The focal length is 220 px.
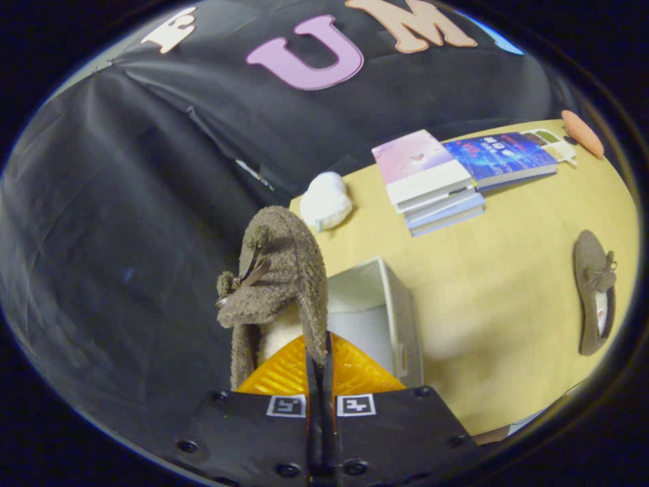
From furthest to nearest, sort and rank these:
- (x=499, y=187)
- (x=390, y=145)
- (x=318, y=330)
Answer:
(x=390, y=145) > (x=499, y=187) > (x=318, y=330)

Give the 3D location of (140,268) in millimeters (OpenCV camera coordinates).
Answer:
(-405, 57, 361)

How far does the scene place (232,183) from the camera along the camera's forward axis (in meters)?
0.68

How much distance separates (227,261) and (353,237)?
354mm

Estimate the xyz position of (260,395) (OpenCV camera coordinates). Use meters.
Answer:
(-0.025, 0.067, 0.063)

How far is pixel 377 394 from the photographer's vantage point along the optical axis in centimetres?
6.4

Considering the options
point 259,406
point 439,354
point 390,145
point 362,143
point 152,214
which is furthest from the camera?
point 362,143

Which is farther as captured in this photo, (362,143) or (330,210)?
(362,143)

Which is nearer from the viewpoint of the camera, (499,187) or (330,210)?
(499,187)

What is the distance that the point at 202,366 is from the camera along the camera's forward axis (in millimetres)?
393

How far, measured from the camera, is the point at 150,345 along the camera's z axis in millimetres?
316

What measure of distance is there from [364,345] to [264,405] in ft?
1.06

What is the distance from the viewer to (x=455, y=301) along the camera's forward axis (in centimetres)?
30.8

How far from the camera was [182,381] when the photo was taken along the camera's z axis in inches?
13.09

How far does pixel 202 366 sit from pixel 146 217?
1.408 ft

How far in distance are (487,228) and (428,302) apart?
7.90 inches

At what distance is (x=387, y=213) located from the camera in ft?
1.68

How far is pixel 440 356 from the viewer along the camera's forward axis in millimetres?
268

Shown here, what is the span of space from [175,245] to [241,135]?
491mm

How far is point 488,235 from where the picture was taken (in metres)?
0.33

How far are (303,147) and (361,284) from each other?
64.0 centimetres

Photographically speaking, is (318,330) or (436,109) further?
(436,109)

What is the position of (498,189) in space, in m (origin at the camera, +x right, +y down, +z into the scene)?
(0.378, -0.139, 0.358)
